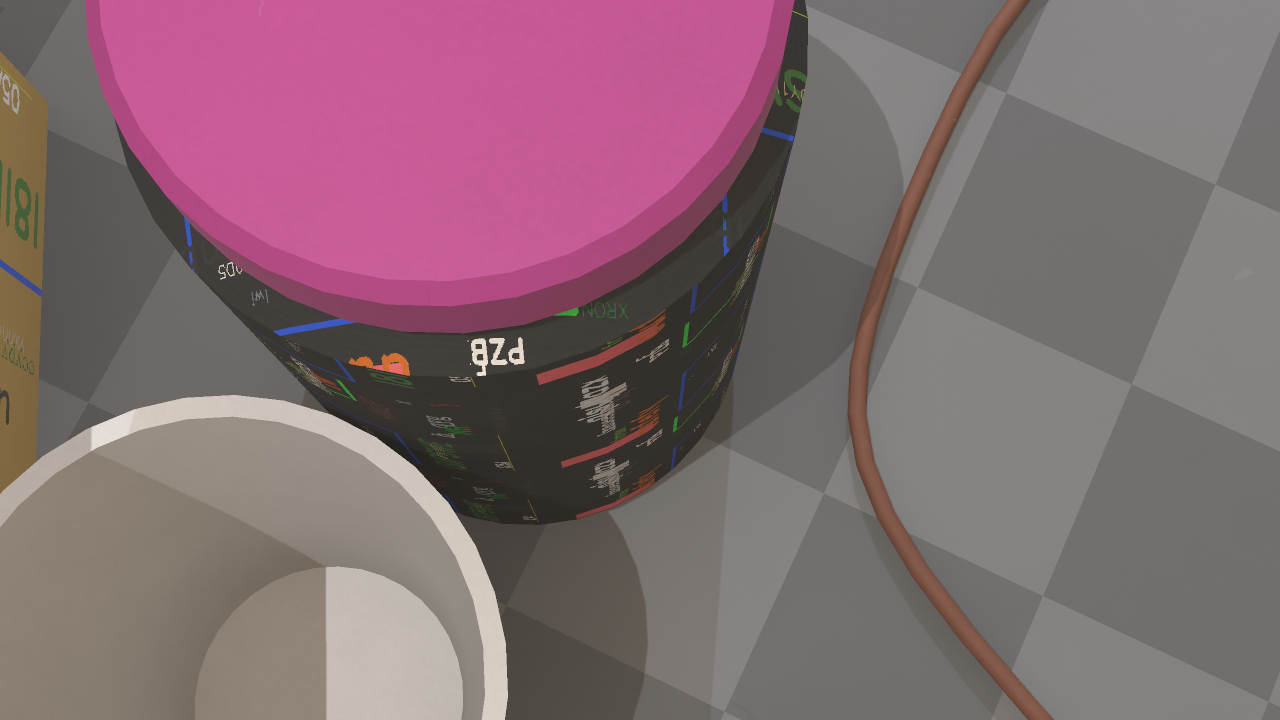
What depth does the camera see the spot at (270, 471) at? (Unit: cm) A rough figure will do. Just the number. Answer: 24
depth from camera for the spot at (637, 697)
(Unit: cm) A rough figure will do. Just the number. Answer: 30
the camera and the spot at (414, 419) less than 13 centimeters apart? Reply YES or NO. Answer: NO.
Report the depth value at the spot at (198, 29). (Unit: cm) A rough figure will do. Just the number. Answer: 16
